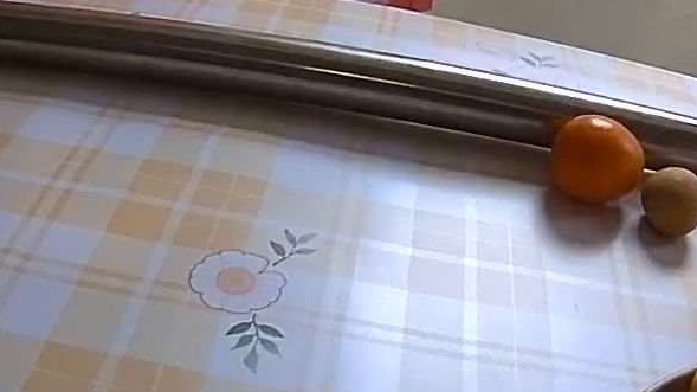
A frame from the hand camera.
The depth at the tangerine located at (599, 160) is three hundred forty-four millimetres.
In reality, the tangerine located at (599, 160) is thirty-nine millimetres wide.
